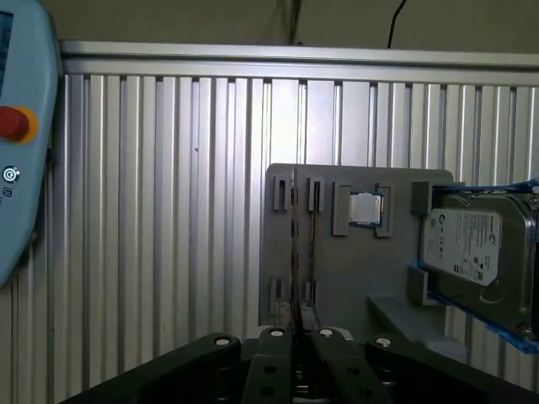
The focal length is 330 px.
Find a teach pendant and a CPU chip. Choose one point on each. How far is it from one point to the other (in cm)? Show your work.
Teach pendant: at (17, 168), depth ≈ 32.5 cm
CPU chip: at (364, 208), depth ≈ 35.4 cm
Offset in the image plane ≈ 35.2 cm
Depth offset = 35.4 − 32.5 = 2.9 cm
Total distance = √(offset in the image plane² + depth offset²) = √(35.2² + 2.9²) = 35.3 cm
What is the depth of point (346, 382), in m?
0.084
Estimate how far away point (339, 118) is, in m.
0.368
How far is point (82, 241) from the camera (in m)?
0.368
